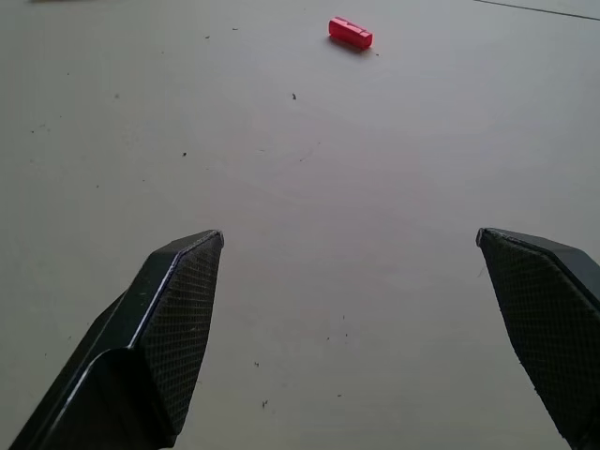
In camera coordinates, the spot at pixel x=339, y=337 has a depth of 147 millimetres.
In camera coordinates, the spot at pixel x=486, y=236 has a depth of 100 millimetres.
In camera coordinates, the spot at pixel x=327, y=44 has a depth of 260 millimetres.
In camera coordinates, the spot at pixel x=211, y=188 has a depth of 191 millimetres.
